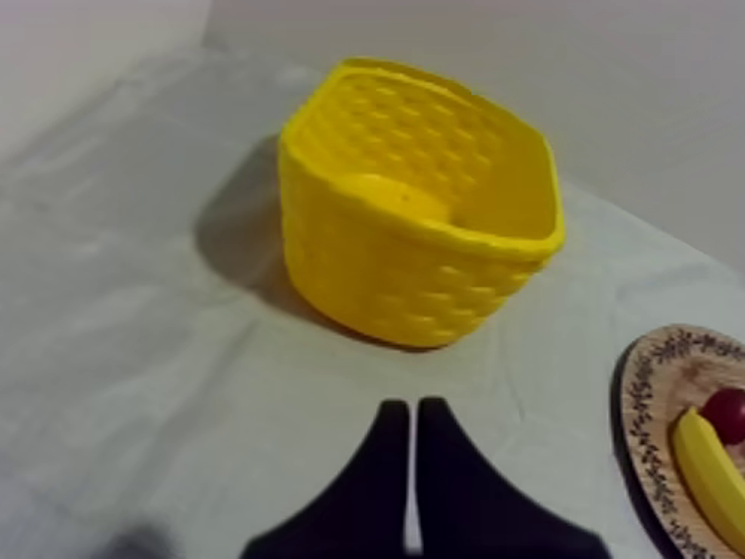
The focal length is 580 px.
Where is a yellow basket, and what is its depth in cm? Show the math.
Pixel: (376, 254)
Edge pixels: (282, 137), (528, 276)
Size in the image = √((528 - 282)² + (276 - 137)²) = 283 px
Actual size ≈ 17.2 cm
Depth = focal length · actual size / size in the image = 580 · 17.2 / 283 = 35.3 cm
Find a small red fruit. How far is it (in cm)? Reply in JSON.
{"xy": [730, 411], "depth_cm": 39.4}
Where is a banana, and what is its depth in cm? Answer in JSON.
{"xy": [735, 512], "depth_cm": 33.9}
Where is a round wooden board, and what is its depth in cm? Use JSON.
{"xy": [686, 362], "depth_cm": 47.4}
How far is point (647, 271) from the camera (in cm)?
58.7
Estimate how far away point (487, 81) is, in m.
0.627
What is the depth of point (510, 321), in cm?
45.9
